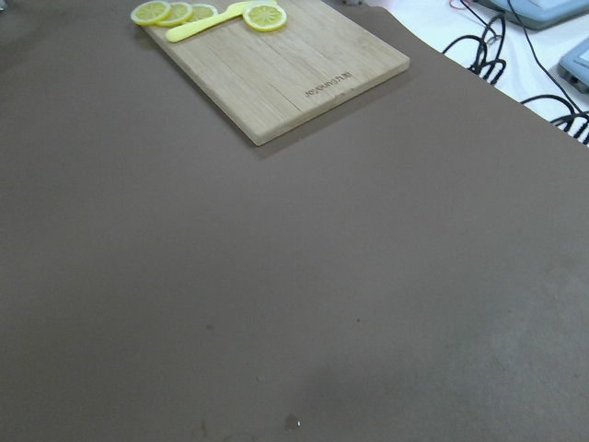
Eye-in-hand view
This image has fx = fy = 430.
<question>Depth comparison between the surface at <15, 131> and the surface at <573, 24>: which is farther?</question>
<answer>surface at <573, 24></answer>
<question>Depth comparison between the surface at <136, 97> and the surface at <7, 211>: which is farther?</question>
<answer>surface at <136, 97></answer>
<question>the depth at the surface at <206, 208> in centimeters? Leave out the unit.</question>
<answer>42.9</answer>
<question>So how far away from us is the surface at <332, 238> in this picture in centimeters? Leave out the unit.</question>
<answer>40.8</answer>
